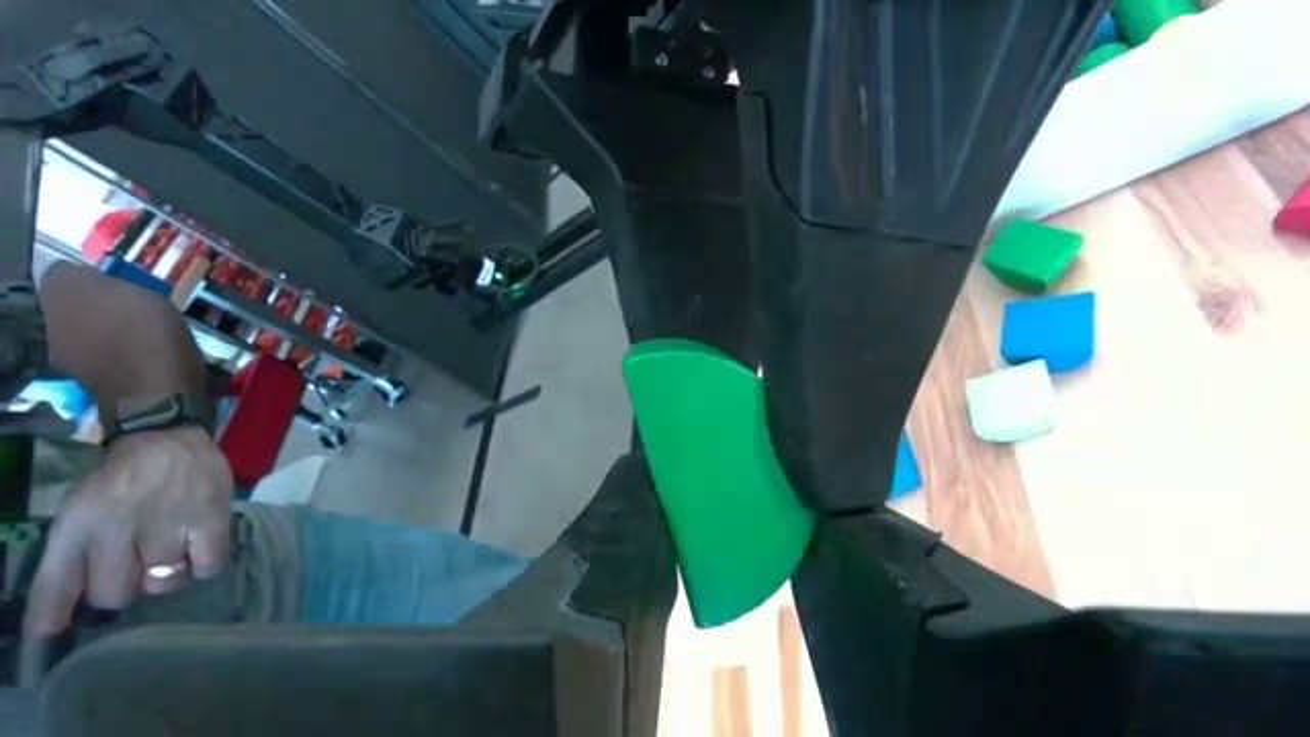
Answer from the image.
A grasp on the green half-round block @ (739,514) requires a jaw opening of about 1.6 cm.
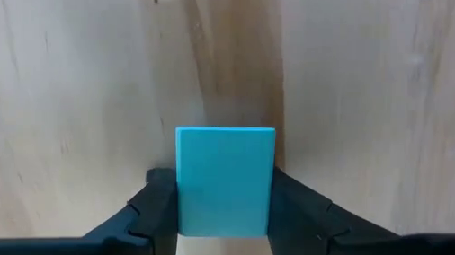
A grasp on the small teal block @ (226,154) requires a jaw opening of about 2.9 cm.
